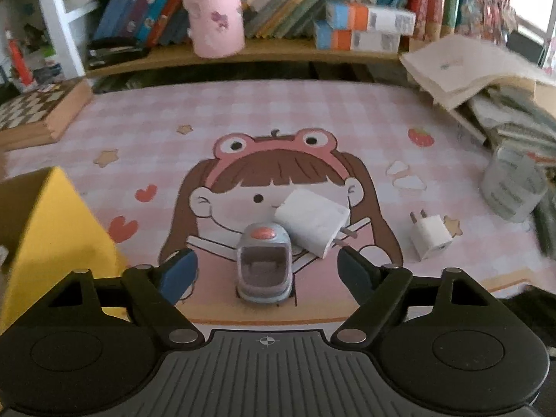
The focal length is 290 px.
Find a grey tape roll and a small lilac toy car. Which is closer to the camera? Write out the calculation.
Grey tape roll: pixel (513, 186), depth ≈ 21.9 cm
Small lilac toy car: pixel (264, 263), depth ≈ 18.6 cm
Depths: 18.6 < 21.9
Closer to the camera: small lilac toy car
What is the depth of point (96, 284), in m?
0.080
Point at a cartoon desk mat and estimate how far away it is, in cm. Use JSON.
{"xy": [268, 117], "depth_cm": 36.9}
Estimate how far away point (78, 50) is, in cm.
42.4
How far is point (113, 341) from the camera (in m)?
0.052
